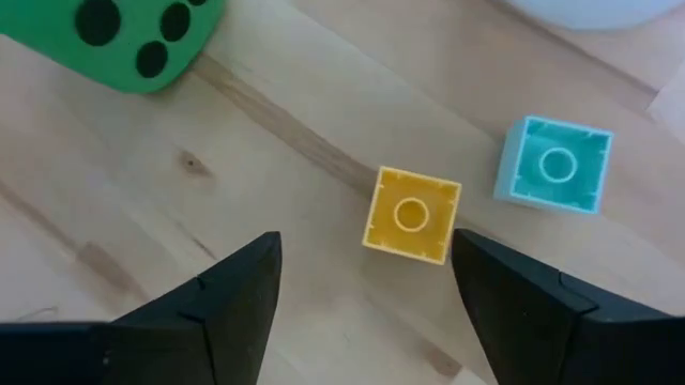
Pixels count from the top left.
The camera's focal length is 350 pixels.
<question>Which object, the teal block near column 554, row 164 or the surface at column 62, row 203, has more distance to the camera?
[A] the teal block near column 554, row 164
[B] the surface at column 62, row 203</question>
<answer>[B] the surface at column 62, row 203</answer>
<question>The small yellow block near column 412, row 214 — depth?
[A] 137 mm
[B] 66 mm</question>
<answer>[A] 137 mm</answer>
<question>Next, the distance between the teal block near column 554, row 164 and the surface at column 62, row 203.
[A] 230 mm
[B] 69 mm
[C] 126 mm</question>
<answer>[A] 230 mm</answer>
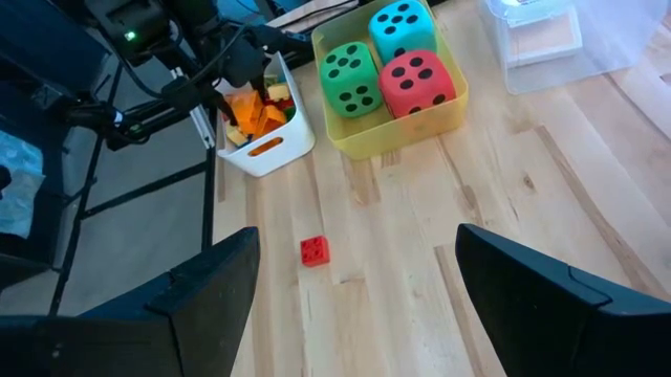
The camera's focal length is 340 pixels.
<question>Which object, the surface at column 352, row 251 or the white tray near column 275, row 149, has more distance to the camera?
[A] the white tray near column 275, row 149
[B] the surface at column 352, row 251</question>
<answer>[A] the white tray near column 275, row 149</answer>
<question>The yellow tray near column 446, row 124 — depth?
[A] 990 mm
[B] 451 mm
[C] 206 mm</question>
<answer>[B] 451 mm</answer>
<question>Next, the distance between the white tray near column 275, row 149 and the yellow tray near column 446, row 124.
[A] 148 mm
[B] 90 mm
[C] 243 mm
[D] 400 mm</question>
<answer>[C] 243 mm</answer>
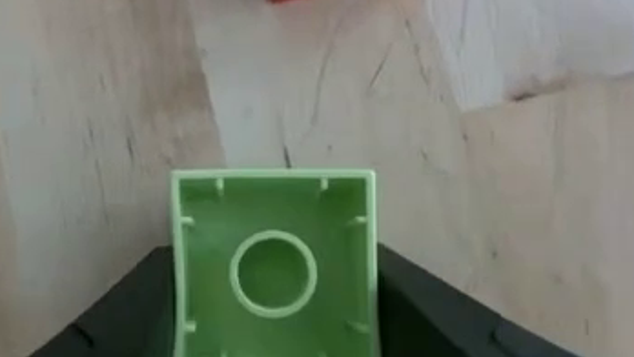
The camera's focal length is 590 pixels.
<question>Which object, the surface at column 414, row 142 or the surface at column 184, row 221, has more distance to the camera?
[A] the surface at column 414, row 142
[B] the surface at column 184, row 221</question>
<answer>[A] the surface at column 414, row 142</answer>
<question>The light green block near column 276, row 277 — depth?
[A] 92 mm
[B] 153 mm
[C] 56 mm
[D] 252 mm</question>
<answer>[A] 92 mm</answer>
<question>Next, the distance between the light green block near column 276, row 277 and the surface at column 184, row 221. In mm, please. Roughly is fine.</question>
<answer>17 mm</answer>
